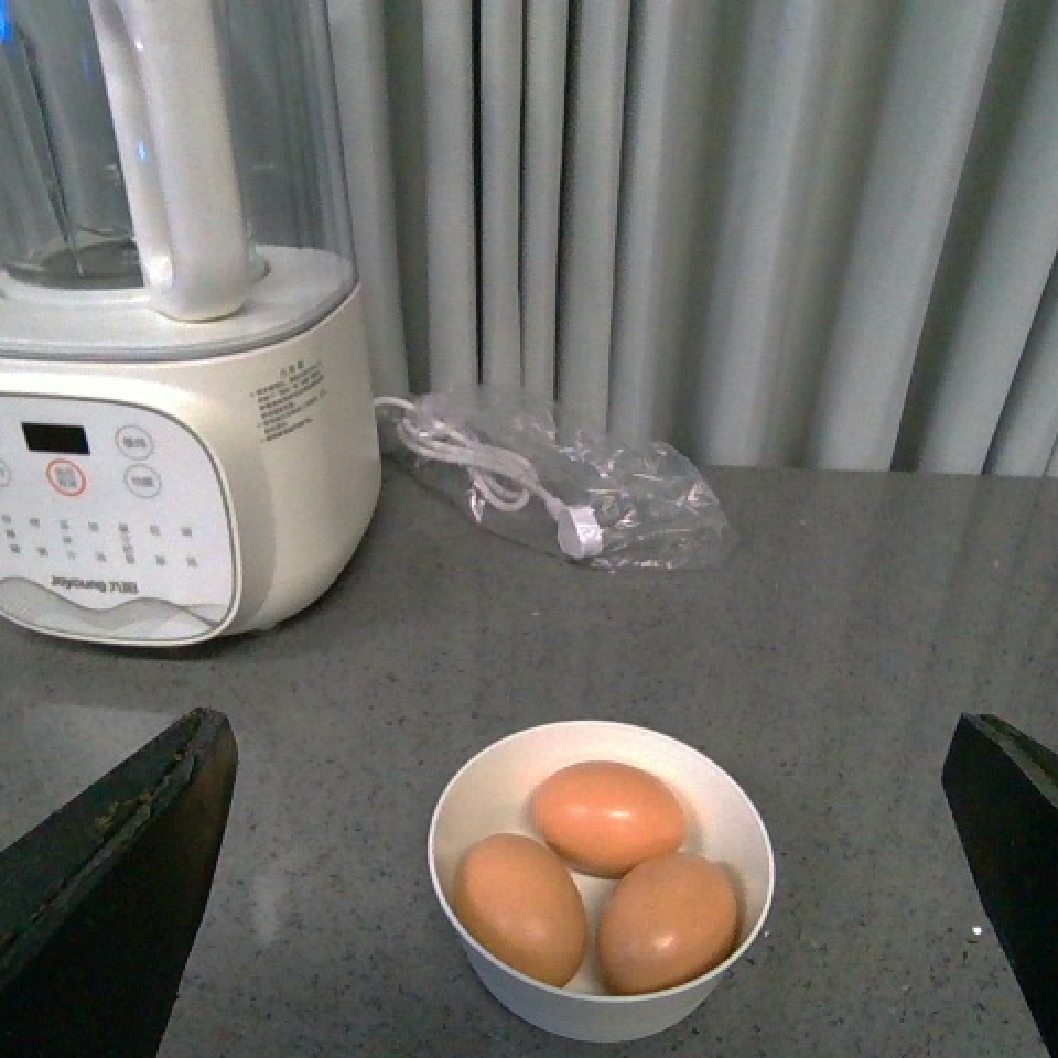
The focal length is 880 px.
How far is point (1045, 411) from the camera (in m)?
0.641
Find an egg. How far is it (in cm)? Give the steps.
Position in the image: (602, 814)
Opposite edges: (546, 842), (667, 787)
Span in pixels = √((667 − 546)² + (842 − 787)²) = 133 px
True span ≈ 5.0 cm
Distance = focal length × true span ÷ span in pixels = 880 × 5.0 ÷ 133 = 33.1 cm
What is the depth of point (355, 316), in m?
0.475
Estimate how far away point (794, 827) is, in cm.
36.8
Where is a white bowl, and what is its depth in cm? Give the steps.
Position in the image: (486, 799)
Opposite edges: (479, 753), (713, 987)
Span in pixels = √((713 − 479)² + (987 − 753)²) = 331 px
True span ≈ 11.6 cm
Distance = focal length × true span ÷ span in pixels = 880 × 11.6 ÷ 331 = 30.8 cm
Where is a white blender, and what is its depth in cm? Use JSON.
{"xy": [117, 181], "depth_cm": 39.9}
